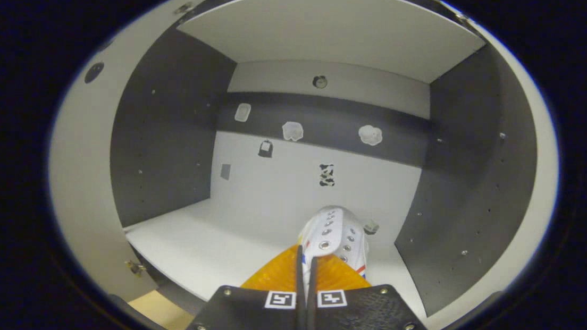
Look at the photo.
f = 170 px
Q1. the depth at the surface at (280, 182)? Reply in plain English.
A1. 38.3 centimetres or so.

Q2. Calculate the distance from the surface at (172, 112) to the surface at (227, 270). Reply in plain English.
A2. That's roughly 32.9 centimetres.

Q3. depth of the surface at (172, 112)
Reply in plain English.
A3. Looks like 25.6 centimetres.

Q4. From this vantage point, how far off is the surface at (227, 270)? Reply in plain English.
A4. Depth: 18.8 centimetres.

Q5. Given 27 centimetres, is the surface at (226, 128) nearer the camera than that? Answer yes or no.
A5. No.

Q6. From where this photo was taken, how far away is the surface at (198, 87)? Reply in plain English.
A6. 29.7 centimetres or so.

